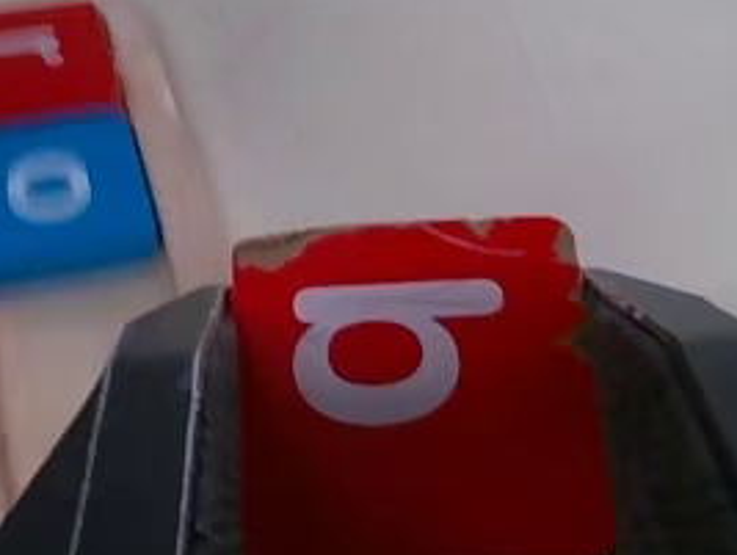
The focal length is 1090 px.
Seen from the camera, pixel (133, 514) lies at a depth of 0.065 meters.
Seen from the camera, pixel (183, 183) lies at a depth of 0.198 meters.
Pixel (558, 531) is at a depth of 0.092 meters.
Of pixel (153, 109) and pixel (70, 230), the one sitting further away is pixel (153, 109).
